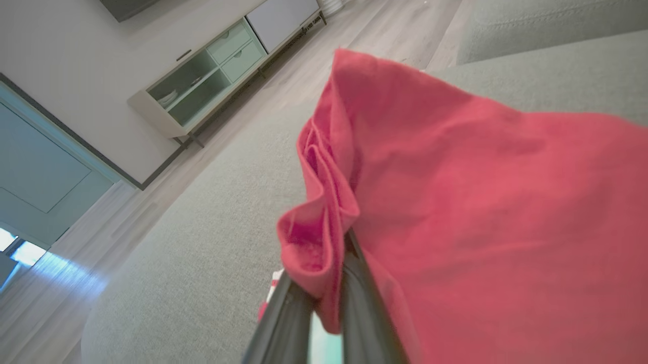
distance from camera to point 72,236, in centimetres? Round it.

206 centimetres.

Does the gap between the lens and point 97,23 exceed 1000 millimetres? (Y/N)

Y.

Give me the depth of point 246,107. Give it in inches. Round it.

78 inches.

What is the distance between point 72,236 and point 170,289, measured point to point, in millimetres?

2718 millimetres.

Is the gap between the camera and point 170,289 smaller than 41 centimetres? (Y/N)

Y.

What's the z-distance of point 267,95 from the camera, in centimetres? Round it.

192 centimetres.

